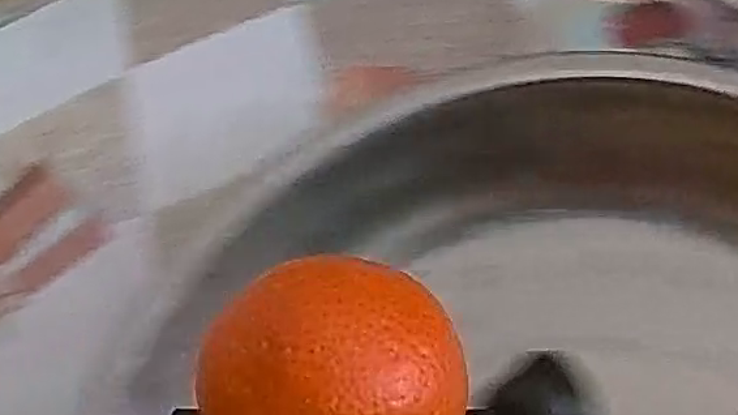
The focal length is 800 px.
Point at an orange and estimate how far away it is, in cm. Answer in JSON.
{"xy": [330, 376], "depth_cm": 9.9}
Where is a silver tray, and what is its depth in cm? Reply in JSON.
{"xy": [721, 245], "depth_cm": 18.2}
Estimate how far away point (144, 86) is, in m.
0.272
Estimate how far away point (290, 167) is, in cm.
19.7
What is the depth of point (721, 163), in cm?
17.8
